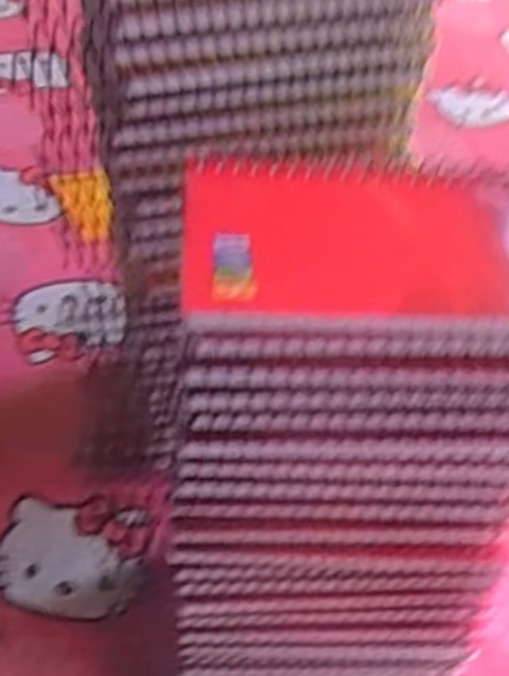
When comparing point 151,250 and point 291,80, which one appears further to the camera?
point 151,250

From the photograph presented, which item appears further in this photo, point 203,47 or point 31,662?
point 31,662

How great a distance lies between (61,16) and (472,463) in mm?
207

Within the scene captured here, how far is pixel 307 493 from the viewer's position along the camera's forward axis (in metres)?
0.316

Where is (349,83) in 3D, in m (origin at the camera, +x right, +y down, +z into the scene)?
(0.039, -0.103, 0.364)

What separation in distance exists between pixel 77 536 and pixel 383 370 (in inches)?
9.99

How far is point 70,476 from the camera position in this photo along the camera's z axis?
1.614 feet

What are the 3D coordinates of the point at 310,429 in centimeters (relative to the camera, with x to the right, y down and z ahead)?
(1.9, 3.1, 29.4)

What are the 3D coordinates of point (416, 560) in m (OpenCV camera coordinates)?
(0.063, 0.086, 0.340)

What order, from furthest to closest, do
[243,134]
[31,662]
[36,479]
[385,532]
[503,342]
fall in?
[36,479], [31,662], [243,134], [385,532], [503,342]

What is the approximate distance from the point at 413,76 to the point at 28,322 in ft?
1.047

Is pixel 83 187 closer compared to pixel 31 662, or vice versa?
pixel 83 187

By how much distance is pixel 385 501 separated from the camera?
1.056 ft

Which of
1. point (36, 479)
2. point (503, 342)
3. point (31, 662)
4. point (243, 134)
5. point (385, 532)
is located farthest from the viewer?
point (36, 479)

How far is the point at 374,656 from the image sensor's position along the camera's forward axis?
1.268 ft

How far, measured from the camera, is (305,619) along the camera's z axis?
36.5cm

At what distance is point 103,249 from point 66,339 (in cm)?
19.7

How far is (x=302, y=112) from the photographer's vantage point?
0.366 metres

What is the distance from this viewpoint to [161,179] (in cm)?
36.7

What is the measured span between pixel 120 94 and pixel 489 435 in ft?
0.597

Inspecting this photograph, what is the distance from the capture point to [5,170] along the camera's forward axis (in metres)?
0.698

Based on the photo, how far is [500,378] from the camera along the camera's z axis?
28.0cm
